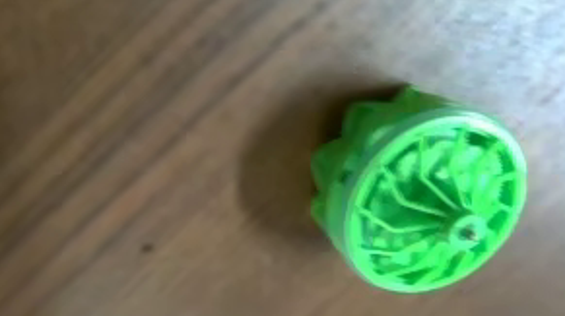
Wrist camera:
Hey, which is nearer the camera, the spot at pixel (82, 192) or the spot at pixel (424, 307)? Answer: the spot at pixel (82, 192)
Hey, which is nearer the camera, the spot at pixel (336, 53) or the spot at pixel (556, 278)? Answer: the spot at pixel (336, 53)
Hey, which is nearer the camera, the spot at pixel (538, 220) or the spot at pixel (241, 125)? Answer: the spot at pixel (241, 125)
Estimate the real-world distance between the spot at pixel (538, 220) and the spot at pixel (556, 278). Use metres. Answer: ~0.027 m
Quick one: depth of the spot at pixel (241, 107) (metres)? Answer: ~0.163 m
